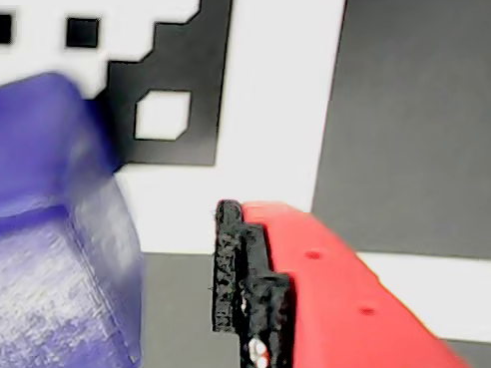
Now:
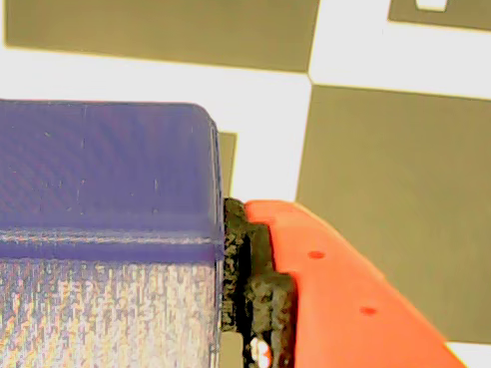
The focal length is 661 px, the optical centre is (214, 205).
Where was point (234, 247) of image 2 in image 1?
moved
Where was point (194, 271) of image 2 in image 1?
moved
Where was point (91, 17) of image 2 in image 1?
out of view
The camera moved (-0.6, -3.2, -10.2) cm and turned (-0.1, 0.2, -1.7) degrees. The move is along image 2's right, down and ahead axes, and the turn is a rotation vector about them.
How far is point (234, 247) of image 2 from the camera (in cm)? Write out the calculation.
Same point in image 1: it moved, so can't triangulate
Depth ≈ 11.8 cm
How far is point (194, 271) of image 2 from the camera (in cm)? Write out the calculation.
Same point in image 1: it moved, so can't triangulate
Depth ≈ 10.5 cm
